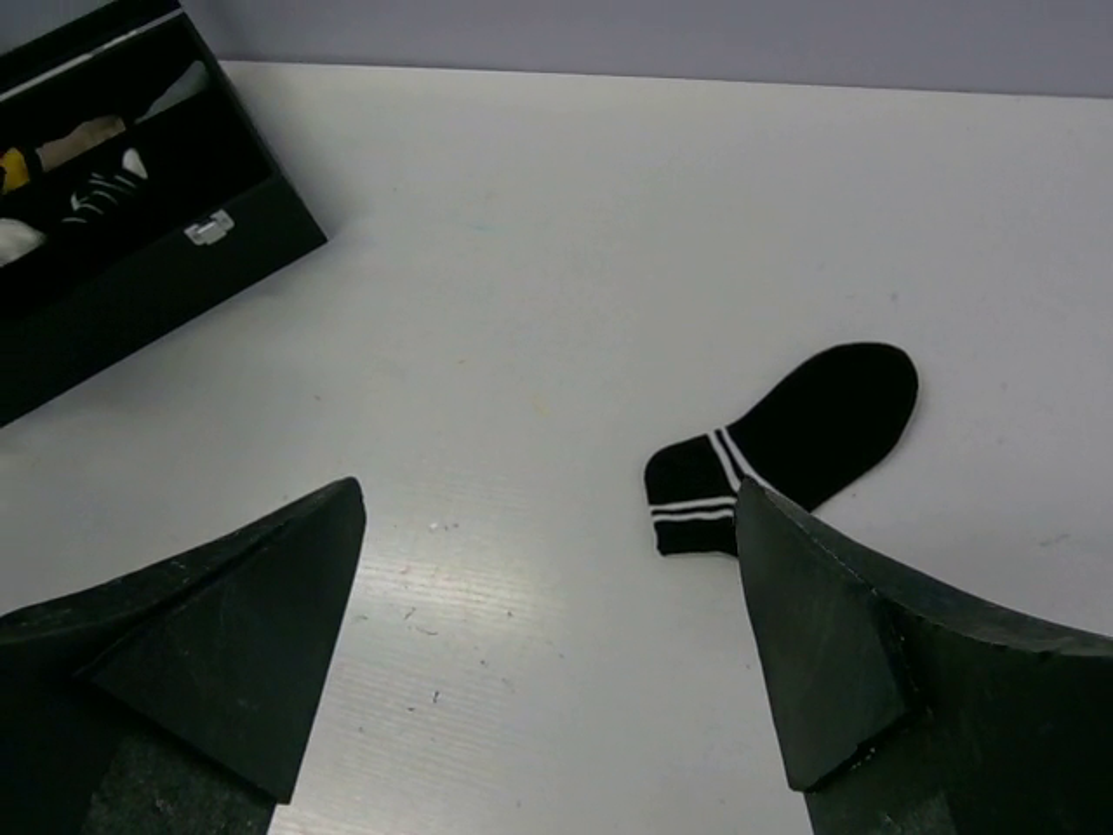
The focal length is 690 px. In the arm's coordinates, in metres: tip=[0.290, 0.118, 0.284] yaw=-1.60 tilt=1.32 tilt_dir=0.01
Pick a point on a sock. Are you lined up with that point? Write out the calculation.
Sock: at (837, 416)
Going straight down, the gripper lands at: (630, 650)
Gap right in the picture ≈ 0.135 m
Gap up in the picture ≈ 0.137 m
Picture right, in the arm's axes = (cos(yaw), sin(yaw)) = (cos(-1.60), sin(-1.60)) = (-0.029, -1.000)
Picture up, in the arm's axes = (-sin(yaw), cos(yaw)) = (1.000, -0.029)
Move = gap right × picture right + gap up × picture up = 0.135 × (-0.029, -1.000) + 0.137 × (1.000, -0.029) = (0.133, -0.139) m
New position = tip + move = (0.290, 0.118) + (0.133, -0.139) = (0.423, -0.021) m
Distance to move = √(0.133² + (-0.139)²) = 0.192 m
Lined up (within 0.02 m)? 0.192 ≥ 0.02, so no
